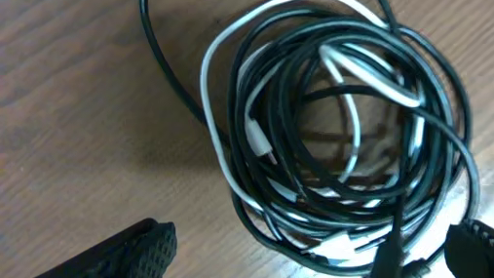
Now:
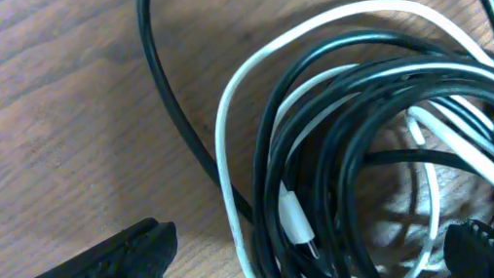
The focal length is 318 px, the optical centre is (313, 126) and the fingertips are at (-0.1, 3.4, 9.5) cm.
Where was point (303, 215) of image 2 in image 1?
[263, 134]
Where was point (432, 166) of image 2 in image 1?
[351, 98]
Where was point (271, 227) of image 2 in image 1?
[242, 144]
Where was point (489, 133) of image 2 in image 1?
[388, 73]
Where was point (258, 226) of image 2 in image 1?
[234, 146]
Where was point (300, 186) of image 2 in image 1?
[262, 118]
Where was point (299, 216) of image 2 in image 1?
[260, 135]
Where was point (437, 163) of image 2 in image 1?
[353, 93]
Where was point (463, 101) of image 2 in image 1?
[369, 53]
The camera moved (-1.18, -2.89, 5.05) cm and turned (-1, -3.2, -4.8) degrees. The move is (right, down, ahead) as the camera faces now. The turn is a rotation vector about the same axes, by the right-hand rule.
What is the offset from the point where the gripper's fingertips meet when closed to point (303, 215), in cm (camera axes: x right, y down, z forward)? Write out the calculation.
In image 1: (263, 134)
Lens distortion: small
Corrected for the turn = (263, 134) rotated by (1, 3.2, 4.8) degrees = (281, 125)
Shift in y = 125 − 215 = -90 px
Pixels from centre = 125 − 126 = -1 px
Depth = (focal length × move down − pixels from centre × move ahead) ÷ shift = (318 × (-2.89) − (-1) × 5.05) ÷ (-90) = (-919.02 − (-5.05)) ÷ (-90) = -913.97 ÷ (-90) = 10.2 cm
Right of the camera = (x − centre x) × depth ÷ focal length = (303 − 313) × 10.2 ÷ 318 = -0.3 cm
Down from the camera = (y − centre y) × depth ÷ focal length = (215 − 126) × 10.2 ÷ 318 = 2.9 cm
Offset = (right, down, depth) − fingertips = (-0.3, 2.9, 10.2) − (-0.1, 3.4, 9.5) = (-0.2, -0.5, 0.7) cm
Between the fingers? maybe
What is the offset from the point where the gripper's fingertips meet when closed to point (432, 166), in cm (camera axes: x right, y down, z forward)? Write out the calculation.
In image 1: (351, 98)
Lens distortion: small
Corrected for the turn = (351, 98) rotated by (1, 3.2, 4.8) degrees = (372, 96)
Shift in y = 96 − 166 = -70 px
Pixels from centre = 96 − 126 = -30 px
Depth = (focal length × move down − pixels from centre × move ahead) ÷ shift = (318 × (-2.89) − (-30) × 5.05) ÷ (-70) = (-919.02 − (-151.5)) ÷ (-70) = -767.52 ÷ (-70) = 11.0 cm
Right of the camera = (x − centre x) × depth ÷ focal length = (432 − 313) × 11.0 ÷ 318 = 4.1 cm
Down from the camera = (y − centre y) × depth ÷ focal length = (166 − 126) × 11.0 ÷ 318 = 1.4 cm
Offset = (right, down, depth) − fingertips = (4.1, 1.4, 11.0) − (-0.1, 3.4, 9.5) = (4.2, -2.0, 1.5) cm
Between the fingers? no
